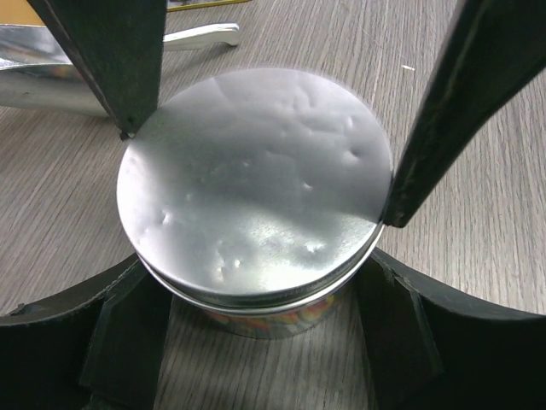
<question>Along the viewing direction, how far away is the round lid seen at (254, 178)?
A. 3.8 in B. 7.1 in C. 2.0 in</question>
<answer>A</answer>
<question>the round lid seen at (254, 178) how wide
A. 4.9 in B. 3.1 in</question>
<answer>B</answer>
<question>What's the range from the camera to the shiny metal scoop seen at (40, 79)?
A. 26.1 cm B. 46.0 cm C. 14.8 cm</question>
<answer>C</answer>
